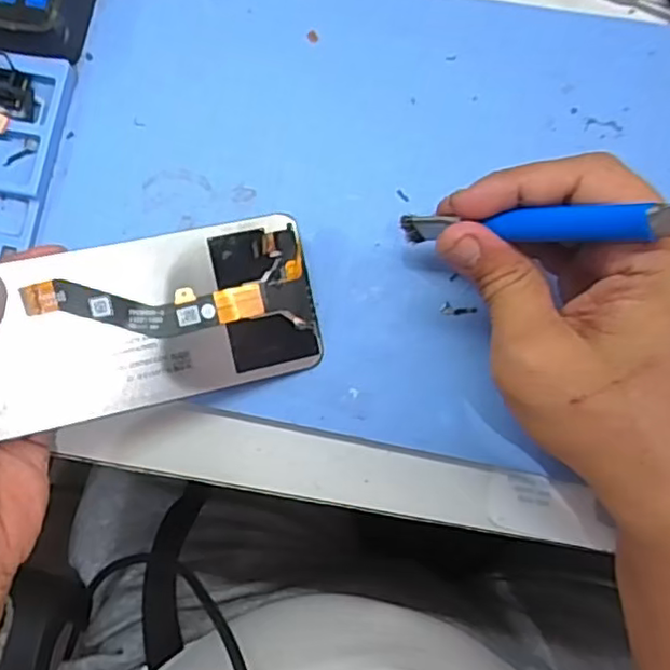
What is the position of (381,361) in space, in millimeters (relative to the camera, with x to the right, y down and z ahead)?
(21, 13, 328)

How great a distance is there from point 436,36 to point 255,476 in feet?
0.762

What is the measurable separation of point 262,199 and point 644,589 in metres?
0.238

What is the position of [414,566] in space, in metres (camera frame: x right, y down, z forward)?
(0.059, 0.176, 0.525)

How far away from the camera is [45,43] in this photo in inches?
13.03

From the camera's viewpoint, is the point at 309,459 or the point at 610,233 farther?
the point at 309,459

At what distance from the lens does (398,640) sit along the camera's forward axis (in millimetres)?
362

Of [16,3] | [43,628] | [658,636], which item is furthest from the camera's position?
[43,628]

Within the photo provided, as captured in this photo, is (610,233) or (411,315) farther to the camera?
(411,315)

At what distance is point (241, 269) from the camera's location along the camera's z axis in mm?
314

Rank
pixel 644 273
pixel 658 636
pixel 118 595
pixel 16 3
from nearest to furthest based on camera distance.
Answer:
pixel 644 273 → pixel 658 636 → pixel 16 3 → pixel 118 595

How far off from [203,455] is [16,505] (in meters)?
0.086

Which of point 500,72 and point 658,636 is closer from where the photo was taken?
point 658,636

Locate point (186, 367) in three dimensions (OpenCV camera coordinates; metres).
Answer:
(-0.067, 0.015, 0.307)

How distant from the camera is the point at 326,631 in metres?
0.374

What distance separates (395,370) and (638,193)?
0.425 feet

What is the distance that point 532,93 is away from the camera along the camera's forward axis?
1.160 feet

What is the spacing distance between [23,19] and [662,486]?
13.14 inches

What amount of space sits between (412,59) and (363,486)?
20.9 centimetres

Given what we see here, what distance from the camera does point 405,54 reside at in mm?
356

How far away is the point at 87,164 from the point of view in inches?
13.55

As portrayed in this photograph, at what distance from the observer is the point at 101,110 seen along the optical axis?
13.72 inches

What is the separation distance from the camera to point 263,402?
32.1cm
